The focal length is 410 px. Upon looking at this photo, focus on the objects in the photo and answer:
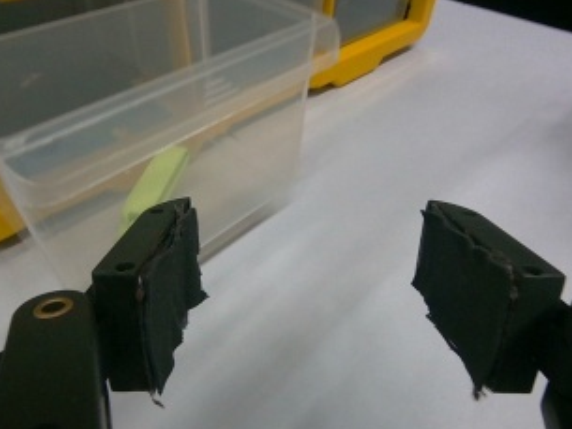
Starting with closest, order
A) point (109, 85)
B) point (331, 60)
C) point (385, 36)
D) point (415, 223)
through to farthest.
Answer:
point (331, 60)
point (109, 85)
point (415, 223)
point (385, 36)

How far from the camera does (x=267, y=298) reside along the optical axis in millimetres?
181

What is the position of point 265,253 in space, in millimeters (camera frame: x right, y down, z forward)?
(-10, 19, 200)

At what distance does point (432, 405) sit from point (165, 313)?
12.0cm

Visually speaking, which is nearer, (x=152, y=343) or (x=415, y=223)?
(x=152, y=343)

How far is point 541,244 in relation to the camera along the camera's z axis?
214 millimetres

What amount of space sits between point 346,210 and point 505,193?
0.097 m

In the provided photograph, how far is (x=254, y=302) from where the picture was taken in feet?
0.590

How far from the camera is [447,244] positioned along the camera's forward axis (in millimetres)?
92

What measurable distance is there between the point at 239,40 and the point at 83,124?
10.4 centimetres

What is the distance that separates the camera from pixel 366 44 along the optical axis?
330mm

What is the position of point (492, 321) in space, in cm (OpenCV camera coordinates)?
(3.8, 2.0, 7.6)

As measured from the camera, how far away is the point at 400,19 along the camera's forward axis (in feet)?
1.199

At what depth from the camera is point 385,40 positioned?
34.0cm

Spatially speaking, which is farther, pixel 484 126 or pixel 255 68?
pixel 484 126

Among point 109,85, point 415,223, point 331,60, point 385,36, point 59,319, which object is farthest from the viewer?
point 385,36

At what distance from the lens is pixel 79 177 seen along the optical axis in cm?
9.7

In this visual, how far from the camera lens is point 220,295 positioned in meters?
0.181

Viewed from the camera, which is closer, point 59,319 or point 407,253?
point 59,319

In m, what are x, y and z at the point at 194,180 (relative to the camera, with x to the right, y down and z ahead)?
(-0.034, -0.012, 0.147)

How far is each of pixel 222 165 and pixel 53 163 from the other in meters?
0.070

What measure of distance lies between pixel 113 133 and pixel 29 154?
2.0 centimetres

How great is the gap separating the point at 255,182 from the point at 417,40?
0.997 feet
